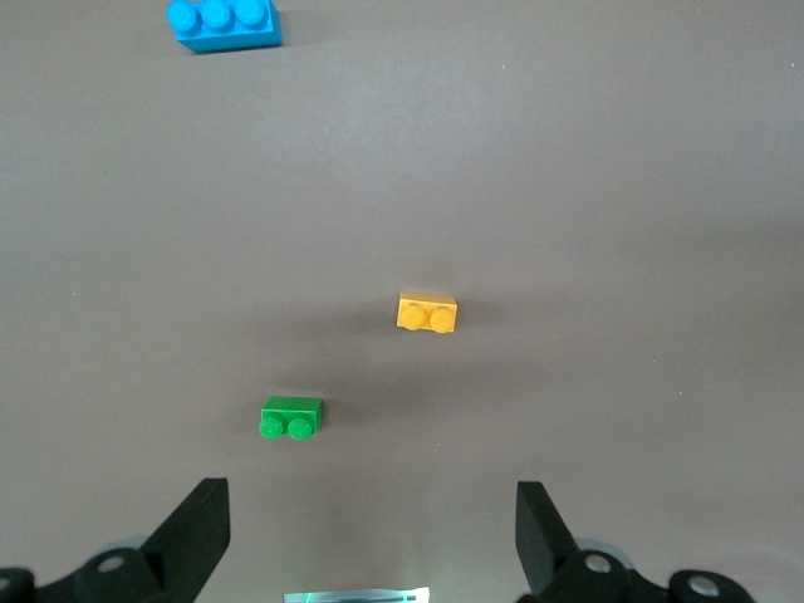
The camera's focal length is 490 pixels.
### Would the jaws have to travel up or down in the wrist-cam image to be aimed directly at the yellow block at <431, 313>?
up

### Is the green brick at <289, 415> positioned to the left or right of the gripper in this frame?
left

### Q: lateral offset of the yellow block at <431, 313> from the end effector's fingertips. (Unit: centimetres) No need to be exact.
right 4 cm

### Report the distance the yellow block at <431, 313> lies ahead of the fingertips along the gripper's heading. (Unit: centimetres) No need to be exact.
36 cm

### How far is the green brick at <289, 415> from where the picture was taken in centimetres? No need to be exact.
55 cm

